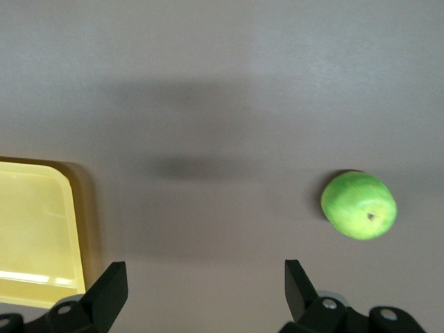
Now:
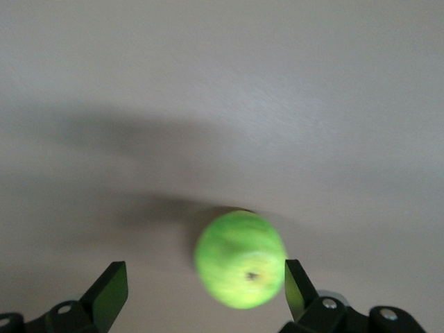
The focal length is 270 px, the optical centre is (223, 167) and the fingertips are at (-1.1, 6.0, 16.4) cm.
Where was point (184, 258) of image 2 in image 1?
[314, 208]
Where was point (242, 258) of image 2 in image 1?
[363, 204]
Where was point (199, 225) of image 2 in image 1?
[322, 184]
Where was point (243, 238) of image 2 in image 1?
[362, 191]
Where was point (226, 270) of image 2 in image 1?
[352, 213]
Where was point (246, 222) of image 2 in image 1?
[361, 179]
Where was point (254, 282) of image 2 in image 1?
[373, 221]
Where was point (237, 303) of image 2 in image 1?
[362, 235]
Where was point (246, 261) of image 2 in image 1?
[366, 206]
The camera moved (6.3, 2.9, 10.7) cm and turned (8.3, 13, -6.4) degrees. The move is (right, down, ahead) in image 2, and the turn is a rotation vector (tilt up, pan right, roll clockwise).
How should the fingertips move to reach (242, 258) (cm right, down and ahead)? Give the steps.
In image 1: (363, 204)
Lens distortion: small
Corrected for the turn = (363, 204) rotated by (-8.3, -13, 6.4) degrees = (289, 252)
Parallax in x = 289 - 242 = 47 px
Pixels from centre = 289 - 223 = 66 px
Depth = (focal length * move right - pixels from centre * move ahead) / parallax = (270 * 6.3 - 66 * 10.7) / 47 = (1701 - 706.2) / 47 = 994.8 / 47 = 21.2 cm
Right of the camera = (x - centre x) * depth / focal length = (242 - 223) * 21.2 / 270 = 1.5 cm
Down from the camera = (y - centre y) * depth / focal length = (258 - 167) * 21.2 / 270 = 7.1 cm
Offset = (right, down, depth) - fingertips = (1.5, 7.1, 21.2) - (-1.1, 6.0, 16.4) = (2.6, 1.1, 4.8) cm
Is that point where the fingertips would close? no
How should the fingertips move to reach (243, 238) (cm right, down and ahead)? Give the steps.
In image 1: (362, 191)
Lens distortion: small
Corrected for the turn = (362, 191) rotated by (-8.3, -13, 6.4) degrees = (289, 239)
Parallax in x = 289 - 243 = 46 px
Pixels from centre = 289 - 223 = 66 px
Depth = (focal length * move right - pixels from centre * move ahead) / parallax = (270 * 6.3 - 66 * 10.7) / 46 = (1701 - 706.2) / 46 = 994.8 / 46 = 21.6 cm
Right of the camera = (x - centre x) * depth / focal length = (243 - 223) * 21.6 / 270 = 1.6 cm
Down from the camera = (y - centre y) * depth / focal length = (238 - 167) * 21.6 / 270 = 5.7 cm
Offset = (right, down, depth) - fingertips = (1.6, 5.7, 21.6) - (-1.1, 6.0, 16.4) = (2.7, -0.3, 5.2) cm
Is that point where the fingertips would close? no
